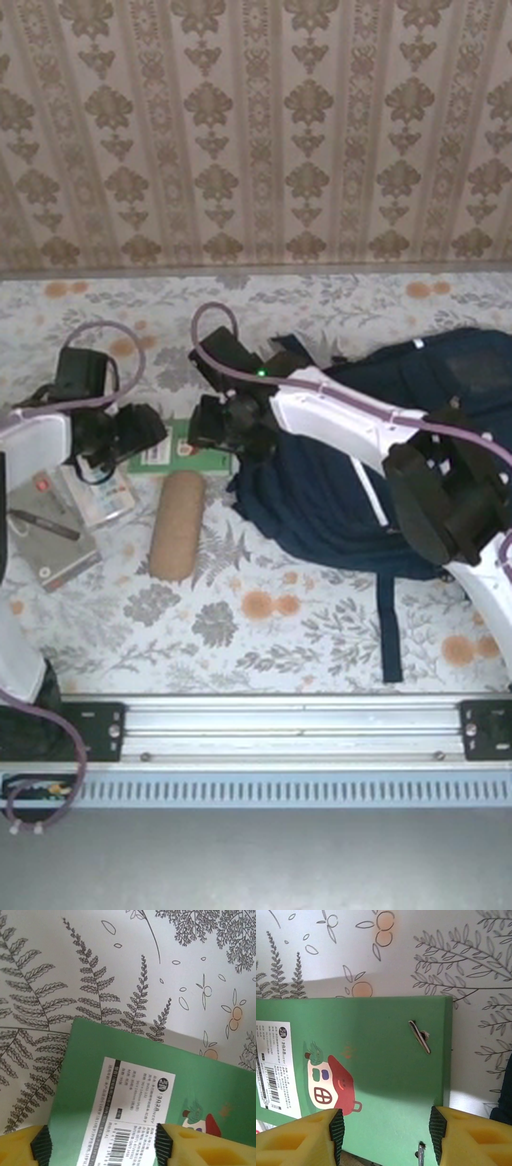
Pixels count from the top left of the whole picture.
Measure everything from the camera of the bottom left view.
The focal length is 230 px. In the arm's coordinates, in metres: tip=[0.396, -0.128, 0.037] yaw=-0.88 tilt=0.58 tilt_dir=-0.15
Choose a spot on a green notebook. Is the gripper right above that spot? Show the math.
Green notebook: at (190, 1103)
Where the gripper would land: (93, 1126)
Gap right in the image ≈ 0.054 m
Gap up in the image ≈ 0.003 m
Image right, in the arm's axes = (cos(yaw), sin(yaw)) = (cos(-0.88), sin(-0.88)) = (0.637, -0.771)
Image up, in the arm's axes = (-sin(yaw), cos(yaw)) = (0.771, 0.637)
Move = gap right · image right + gap up · image up = 0.054 · (0.637, -0.771) + 0.003 · (0.771, 0.637) = (0.037, -0.040) m
New position = tip + move = (0.396, -0.128) + (0.037, -0.040) = (0.433, -0.168) m
Distance to move = √(0.037² + (-0.040)²) = 0.054 m
Lined up (within 0.02 m)? 0.054 ≥ 0.02, so no
